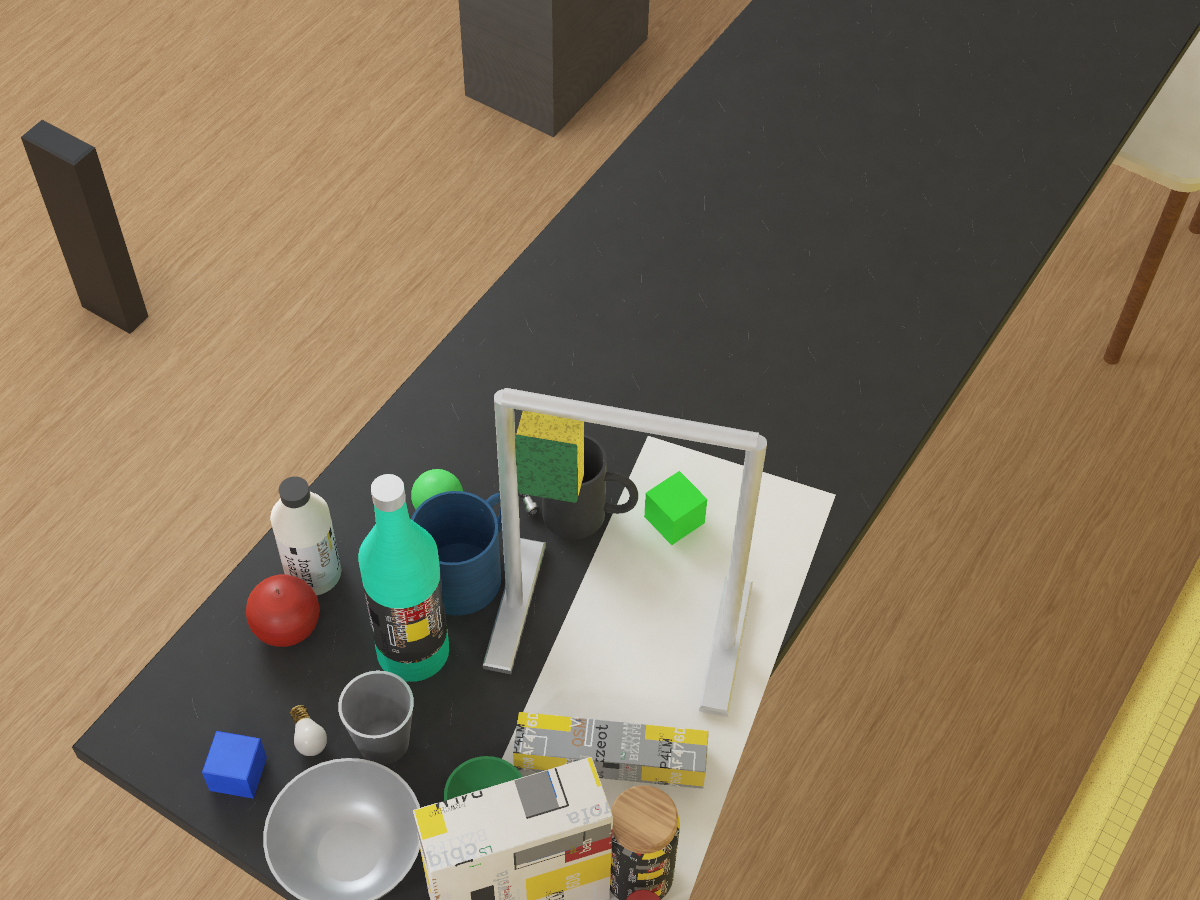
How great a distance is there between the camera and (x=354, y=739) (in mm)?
1659

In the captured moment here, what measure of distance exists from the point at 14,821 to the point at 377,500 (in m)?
1.260

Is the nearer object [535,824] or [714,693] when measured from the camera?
[535,824]

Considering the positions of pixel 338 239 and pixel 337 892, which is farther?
pixel 338 239

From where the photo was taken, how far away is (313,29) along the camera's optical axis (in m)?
3.489

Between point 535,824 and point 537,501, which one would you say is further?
point 537,501

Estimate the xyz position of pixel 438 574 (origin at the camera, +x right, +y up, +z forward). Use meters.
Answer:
(-0.156, -0.120, 1.646)

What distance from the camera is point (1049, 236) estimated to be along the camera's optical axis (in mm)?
2132

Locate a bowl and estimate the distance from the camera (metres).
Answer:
(342, 831), 1.658 metres

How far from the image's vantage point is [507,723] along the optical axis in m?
1.732

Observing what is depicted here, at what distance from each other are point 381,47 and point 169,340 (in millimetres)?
833

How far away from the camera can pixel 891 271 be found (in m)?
2.095

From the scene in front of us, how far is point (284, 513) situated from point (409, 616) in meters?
0.178

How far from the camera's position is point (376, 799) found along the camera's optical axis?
1663mm

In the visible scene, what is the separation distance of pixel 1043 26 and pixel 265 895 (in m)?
1.641

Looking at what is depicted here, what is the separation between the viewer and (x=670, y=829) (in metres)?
1.518

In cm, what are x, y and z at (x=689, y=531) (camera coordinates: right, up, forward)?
(9.8, -8.9, 186.4)

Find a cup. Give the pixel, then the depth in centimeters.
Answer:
(378,715), 172.1 centimeters

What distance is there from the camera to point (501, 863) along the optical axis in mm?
1470
